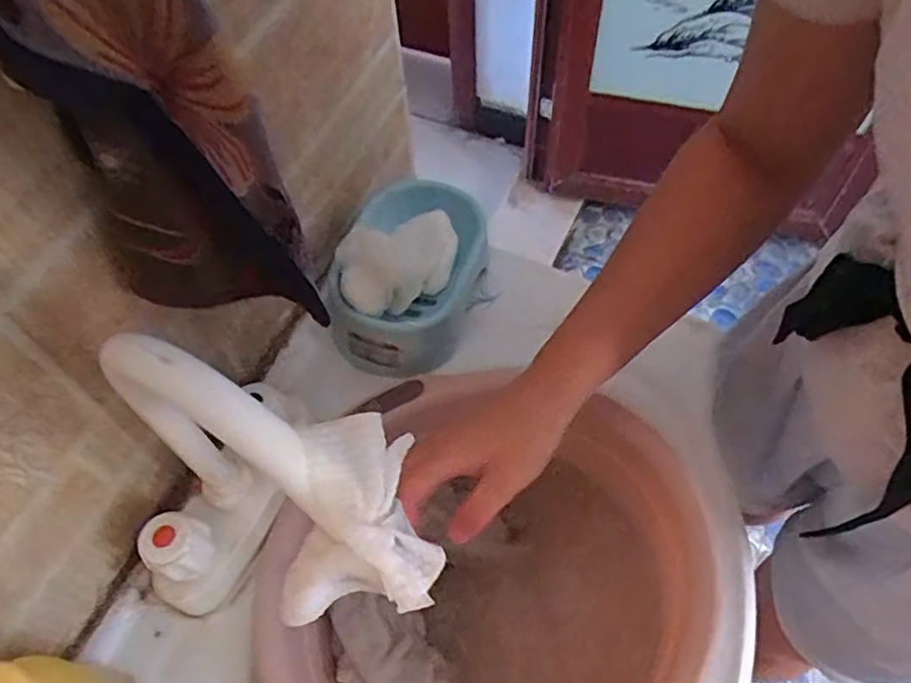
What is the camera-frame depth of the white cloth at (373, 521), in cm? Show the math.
Edges: (318, 424), (317, 619)
Physical span across the view ≈ 7.6 cm
Apparent span = √((318 - 317)² + (619 - 424)²) = 195 px
Focal length ≈ 670 px
Distance from the camera = focal length × physical span / apparent span = 670 × 7.6 / 195 = 26.1 cm
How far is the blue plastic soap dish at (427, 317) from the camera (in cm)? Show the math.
Edges: (407, 179), (405, 378)
Physical span across the view ≈ 16.4 cm
Apparent span = √((407 - 405)² + (378 - 179)²) = 199 px
Distance from the camera = focal length × physical span / apparent span = 670 × 16.4 / 199 = 55.2 cm
